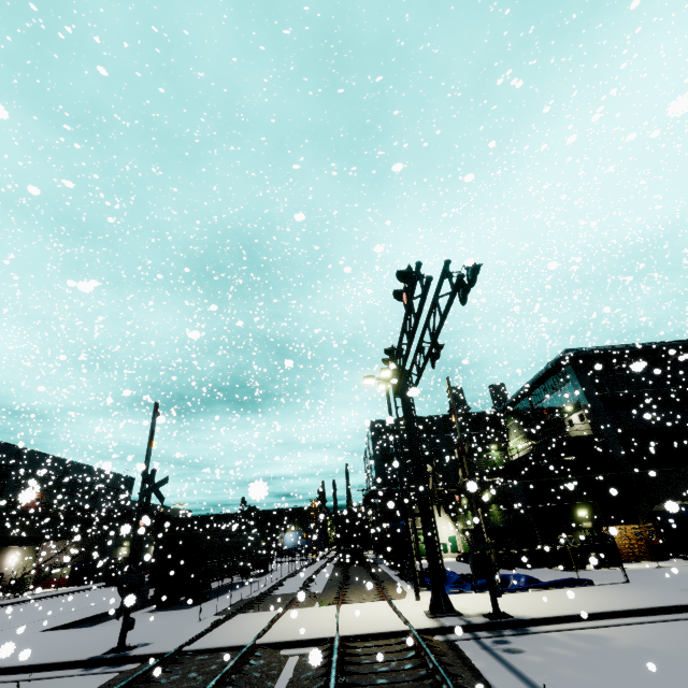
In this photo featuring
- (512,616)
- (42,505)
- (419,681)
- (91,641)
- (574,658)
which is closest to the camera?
(419,681)

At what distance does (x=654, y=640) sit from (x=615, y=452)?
2082 centimetres

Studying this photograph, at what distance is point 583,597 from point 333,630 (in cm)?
881

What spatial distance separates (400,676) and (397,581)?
54.6ft

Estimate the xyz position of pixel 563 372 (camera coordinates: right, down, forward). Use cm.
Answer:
(1909, 247, 2988)

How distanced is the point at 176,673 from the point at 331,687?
478 cm

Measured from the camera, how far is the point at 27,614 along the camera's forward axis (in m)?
22.1

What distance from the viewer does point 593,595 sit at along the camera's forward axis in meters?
12.2

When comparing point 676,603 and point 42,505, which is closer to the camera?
point 676,603

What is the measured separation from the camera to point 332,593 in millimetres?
17703

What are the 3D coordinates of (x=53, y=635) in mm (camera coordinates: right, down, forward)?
(-11233, 11275, 13289)

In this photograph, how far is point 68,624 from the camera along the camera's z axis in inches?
627

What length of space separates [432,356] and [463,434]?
33.0 metres

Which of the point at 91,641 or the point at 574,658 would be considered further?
the point at 91,641

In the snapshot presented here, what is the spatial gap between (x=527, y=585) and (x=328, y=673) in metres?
10.6

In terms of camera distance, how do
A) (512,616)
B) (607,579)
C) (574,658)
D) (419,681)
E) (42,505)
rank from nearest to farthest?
1. (419,681)
2. (574,658)
3. (512,616)
4. (607,579)
5. (42,505)

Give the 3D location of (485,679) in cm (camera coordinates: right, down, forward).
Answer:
(282, 670, 686)

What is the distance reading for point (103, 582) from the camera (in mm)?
42406

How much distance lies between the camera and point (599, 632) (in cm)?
911

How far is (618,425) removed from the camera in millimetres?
26156

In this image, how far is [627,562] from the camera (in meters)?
20.8

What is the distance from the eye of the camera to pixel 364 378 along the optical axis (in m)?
18.3

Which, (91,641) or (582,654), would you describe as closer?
(582,654)
